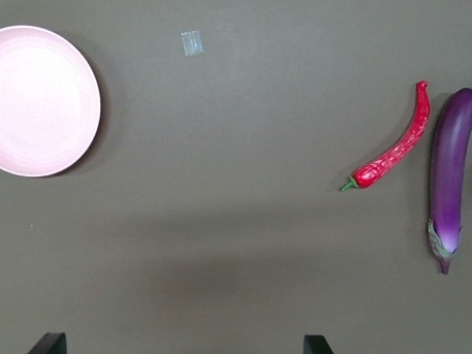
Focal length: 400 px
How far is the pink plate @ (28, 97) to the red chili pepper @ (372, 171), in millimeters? About 477 millimeters.
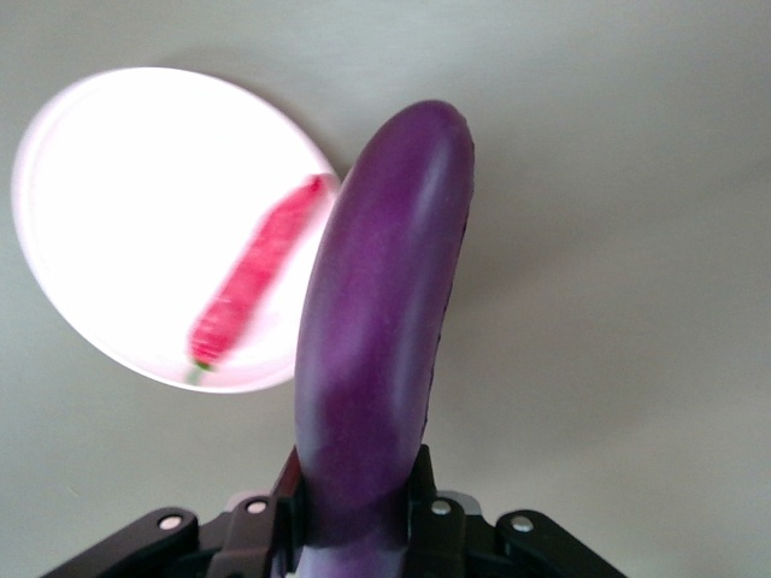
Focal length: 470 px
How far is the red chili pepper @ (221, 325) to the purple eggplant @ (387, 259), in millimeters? About 229 millimeters.
